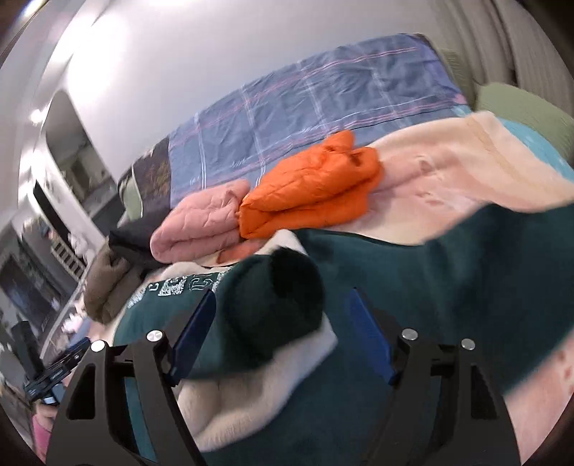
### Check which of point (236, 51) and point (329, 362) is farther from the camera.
Point (236, 51) is farther.

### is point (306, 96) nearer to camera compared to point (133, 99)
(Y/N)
Y.

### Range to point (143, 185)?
It's roughly 125.7 cm from the lens.

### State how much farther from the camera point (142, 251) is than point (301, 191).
Just about 18.3 cm.

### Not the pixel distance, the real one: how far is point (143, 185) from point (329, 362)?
approx 155.1 cm

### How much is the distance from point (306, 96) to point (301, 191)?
Roughly 77.2 cm.

